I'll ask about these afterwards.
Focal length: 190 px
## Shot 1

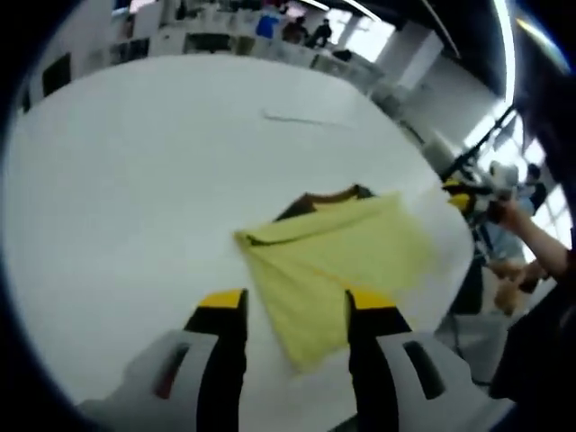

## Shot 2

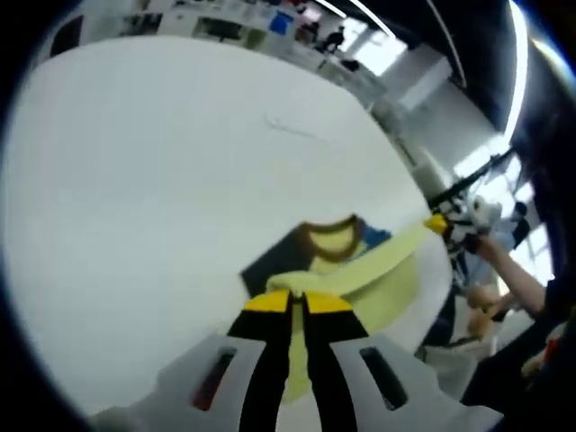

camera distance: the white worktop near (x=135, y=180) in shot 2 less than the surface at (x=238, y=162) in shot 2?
yes
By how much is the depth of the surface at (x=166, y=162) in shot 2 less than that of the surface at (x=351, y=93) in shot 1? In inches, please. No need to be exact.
24
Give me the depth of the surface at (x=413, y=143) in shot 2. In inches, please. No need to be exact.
161
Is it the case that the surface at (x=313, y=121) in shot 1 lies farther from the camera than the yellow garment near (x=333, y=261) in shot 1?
yes
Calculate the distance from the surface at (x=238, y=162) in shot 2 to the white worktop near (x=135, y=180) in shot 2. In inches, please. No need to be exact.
6
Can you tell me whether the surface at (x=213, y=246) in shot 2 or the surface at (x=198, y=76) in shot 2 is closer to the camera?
surface at (x=213, y=246) in shot 2
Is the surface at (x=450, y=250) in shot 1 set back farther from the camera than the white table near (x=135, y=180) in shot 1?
yes
